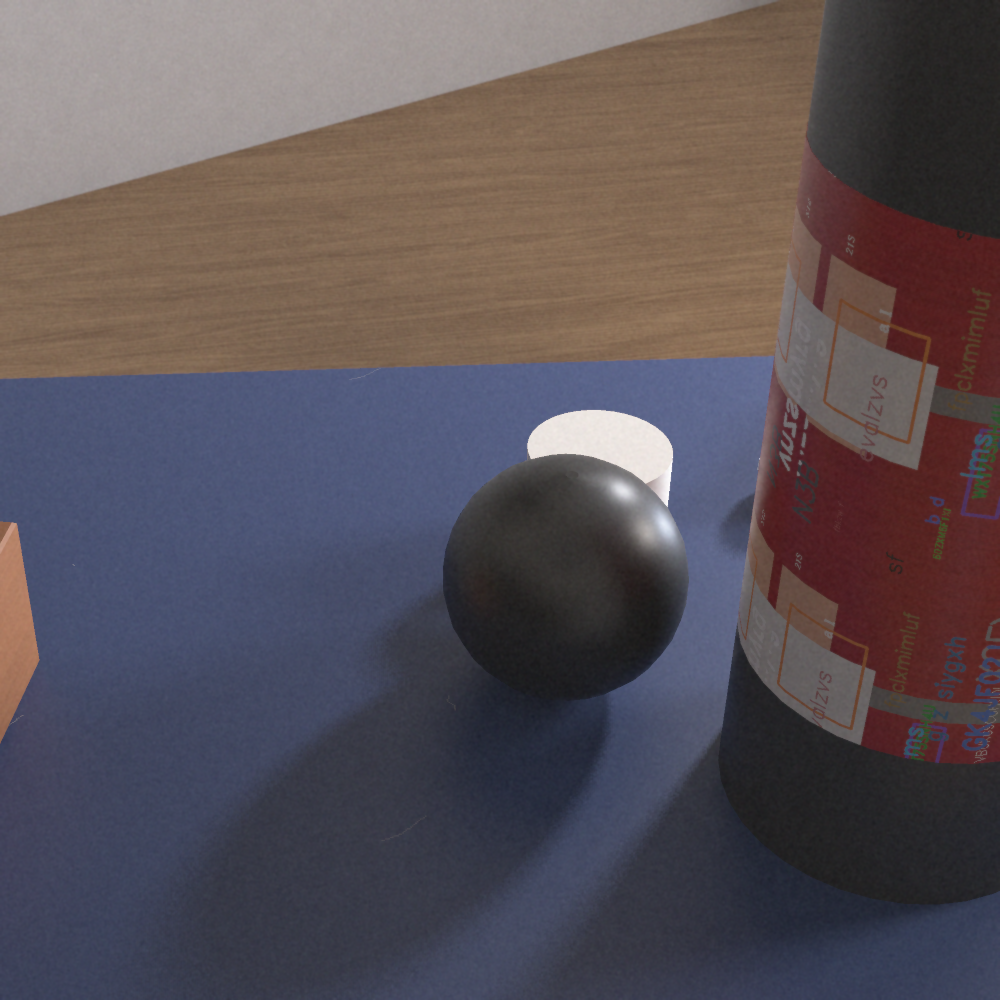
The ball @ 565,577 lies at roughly 362 millimeters from the camera.
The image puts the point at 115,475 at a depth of 469 millimeters.
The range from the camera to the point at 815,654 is 327 millimeters.
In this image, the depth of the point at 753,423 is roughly 502 millimeters.
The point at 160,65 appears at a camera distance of 3885 millimeters.
